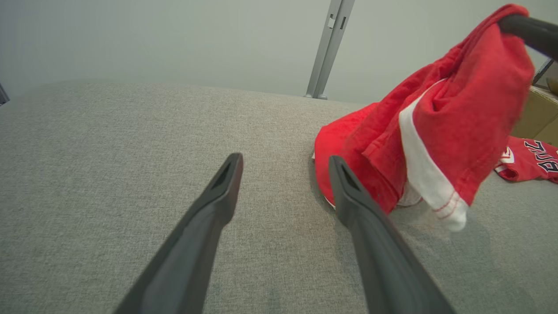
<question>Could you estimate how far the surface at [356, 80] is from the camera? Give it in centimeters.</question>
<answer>70.9 centimetres</answer>
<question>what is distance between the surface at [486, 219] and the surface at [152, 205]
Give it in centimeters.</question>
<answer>38.3 centimetres</answer>
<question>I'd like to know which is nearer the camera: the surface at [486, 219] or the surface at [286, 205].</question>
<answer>The surface at [286, 205]</answer>
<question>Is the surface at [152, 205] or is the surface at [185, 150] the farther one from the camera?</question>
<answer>The surface at [185, 150]</answer>
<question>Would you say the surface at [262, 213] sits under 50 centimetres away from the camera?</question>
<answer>Yes</answer>
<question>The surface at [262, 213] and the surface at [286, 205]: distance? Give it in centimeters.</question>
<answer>2.7 centimetres</answer>
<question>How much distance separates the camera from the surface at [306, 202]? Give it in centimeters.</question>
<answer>22.7 centimetres</answer>
